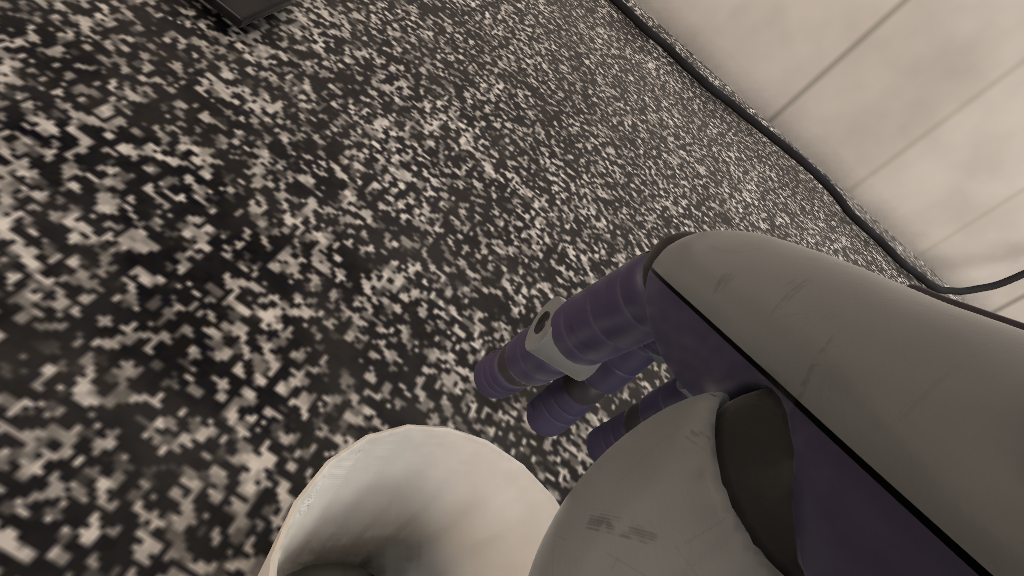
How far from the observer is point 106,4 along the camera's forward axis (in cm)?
36.2

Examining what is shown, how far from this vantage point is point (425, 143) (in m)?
0.463

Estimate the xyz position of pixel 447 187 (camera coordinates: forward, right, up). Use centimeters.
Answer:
(44.8, -4.4, 6.8)

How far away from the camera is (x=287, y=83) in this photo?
0.413 m

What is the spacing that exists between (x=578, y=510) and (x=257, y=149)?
33.2 cm

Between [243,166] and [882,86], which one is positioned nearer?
[243,166]

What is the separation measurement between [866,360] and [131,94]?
1.204 ft

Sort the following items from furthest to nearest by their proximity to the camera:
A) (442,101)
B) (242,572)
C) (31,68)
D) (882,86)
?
(882,86) → (442,101) → (31,68) → (242,572)

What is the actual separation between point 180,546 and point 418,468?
0.090 m

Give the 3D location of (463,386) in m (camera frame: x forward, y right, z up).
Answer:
(0.352, -0.026, -0.052)

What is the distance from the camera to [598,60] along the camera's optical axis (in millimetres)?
764

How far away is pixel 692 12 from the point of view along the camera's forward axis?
3.378ft

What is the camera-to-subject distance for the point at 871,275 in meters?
0.091

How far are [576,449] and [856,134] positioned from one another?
929 millimetres

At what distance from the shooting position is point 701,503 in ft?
0.250

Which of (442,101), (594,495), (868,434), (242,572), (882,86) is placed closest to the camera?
(868,434)

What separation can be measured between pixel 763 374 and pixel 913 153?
46.21 inches

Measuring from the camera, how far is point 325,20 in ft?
1.572

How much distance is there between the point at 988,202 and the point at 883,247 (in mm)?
240

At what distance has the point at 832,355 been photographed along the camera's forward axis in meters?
0.075

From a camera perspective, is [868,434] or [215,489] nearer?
[868,434]

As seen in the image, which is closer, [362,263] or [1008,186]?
[362,263]

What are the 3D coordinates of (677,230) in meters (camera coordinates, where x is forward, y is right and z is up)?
(0.622, 0.155, 0.054)
